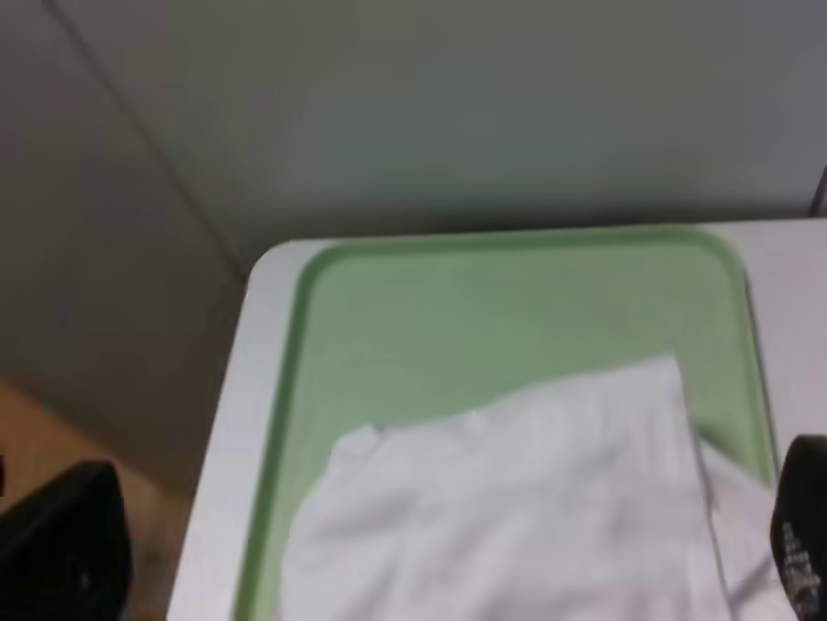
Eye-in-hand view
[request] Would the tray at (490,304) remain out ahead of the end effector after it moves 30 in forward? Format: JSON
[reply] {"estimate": false}
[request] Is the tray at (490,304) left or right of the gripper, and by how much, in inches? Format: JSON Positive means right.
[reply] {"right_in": 1.8}
